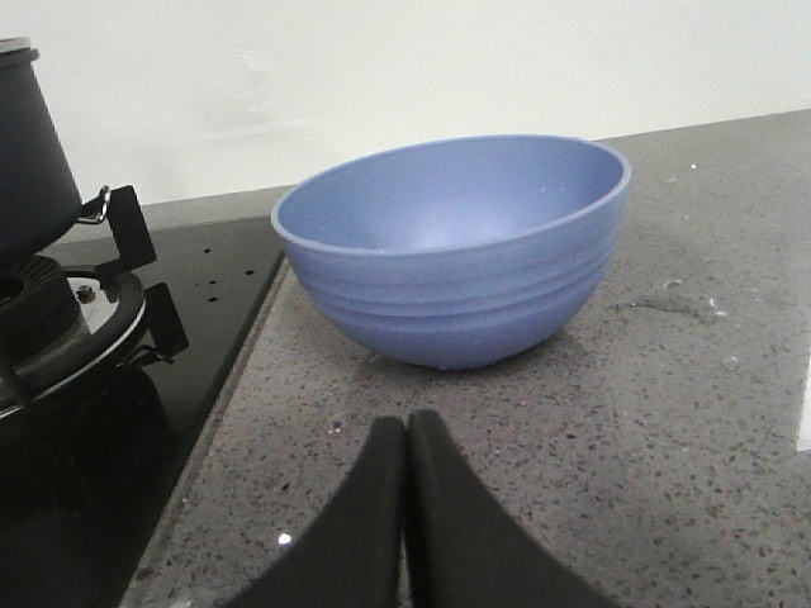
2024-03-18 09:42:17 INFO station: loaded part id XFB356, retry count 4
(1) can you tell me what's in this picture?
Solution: a blue bowl sits on a speckled grey countertop, with part of a dark pot on a stove to the left and a blurry dark gripper at the bottom.
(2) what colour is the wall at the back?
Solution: white
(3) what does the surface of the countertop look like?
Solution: speckled, like granite
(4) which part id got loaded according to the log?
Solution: XFB356
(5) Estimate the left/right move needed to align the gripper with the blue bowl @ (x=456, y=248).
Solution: right 1.6 cm
